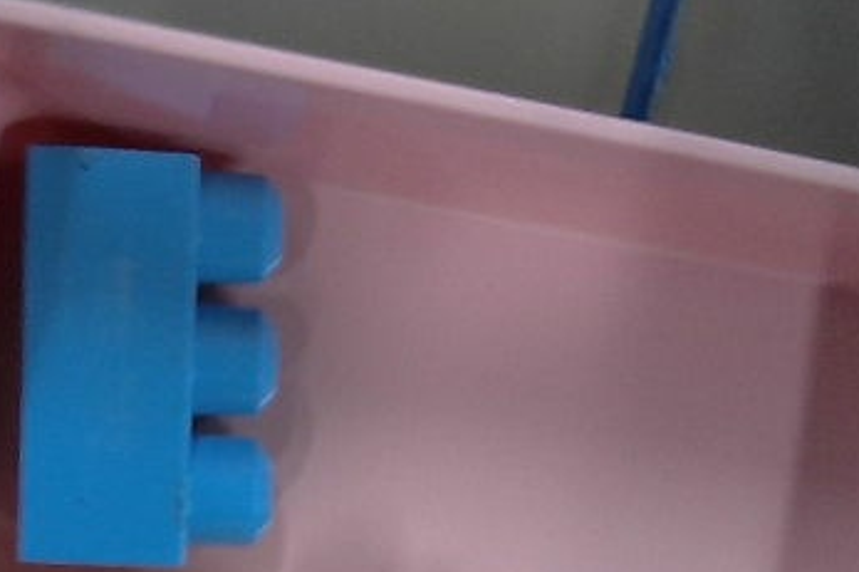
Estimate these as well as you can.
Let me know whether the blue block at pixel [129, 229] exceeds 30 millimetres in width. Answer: Yes.
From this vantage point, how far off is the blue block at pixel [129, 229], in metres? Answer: 0.275 metres.
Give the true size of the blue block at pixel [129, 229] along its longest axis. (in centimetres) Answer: 10.0 centimetres.
